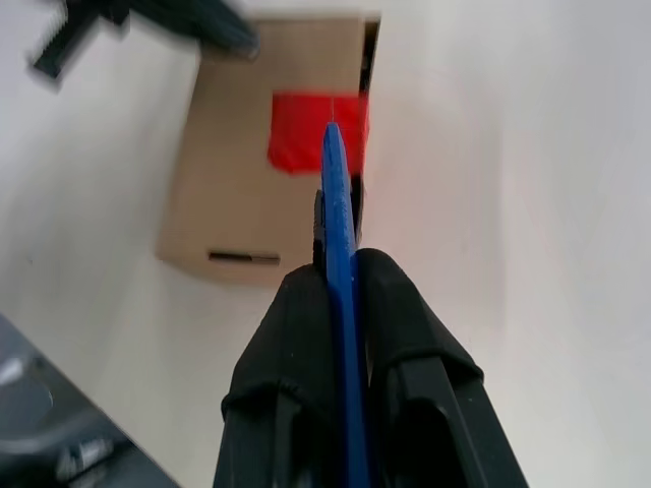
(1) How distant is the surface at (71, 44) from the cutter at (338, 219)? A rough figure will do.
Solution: about 7 inches
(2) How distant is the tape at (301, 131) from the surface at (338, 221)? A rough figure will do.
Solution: about 5 inches
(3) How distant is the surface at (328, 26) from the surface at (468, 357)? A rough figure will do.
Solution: about 8 inches
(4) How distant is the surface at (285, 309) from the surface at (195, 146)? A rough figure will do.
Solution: about 6 inches
